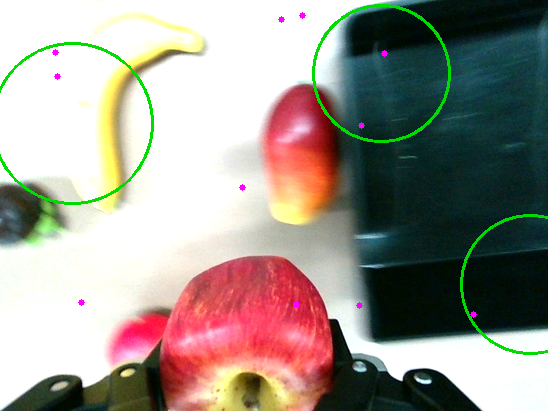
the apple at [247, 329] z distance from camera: 11.0 centimetres
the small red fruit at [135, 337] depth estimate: 34.4 centimetres
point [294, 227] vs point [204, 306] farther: Point [294, 227]
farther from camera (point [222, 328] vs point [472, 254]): Point [472, 254]
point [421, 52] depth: 28.1 centimetres
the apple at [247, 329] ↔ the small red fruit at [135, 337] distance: 28.7 centimetres
